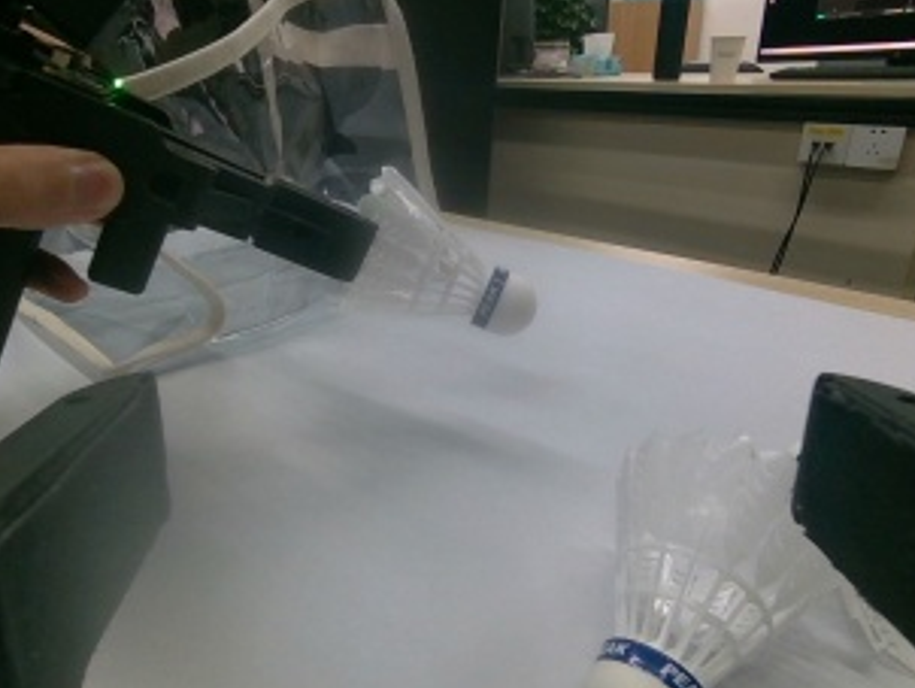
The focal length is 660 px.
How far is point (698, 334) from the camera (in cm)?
37.6
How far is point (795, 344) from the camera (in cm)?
36.1
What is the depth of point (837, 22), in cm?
142.2
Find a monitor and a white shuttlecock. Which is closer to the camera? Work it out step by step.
Monitor: at (901, 25), depth: about 136.1 cm
White shuttlecock: at (722, 568), depth: about 15.9 cm
Depths: 15.9 < 136.1
Closer: white shuttlecock
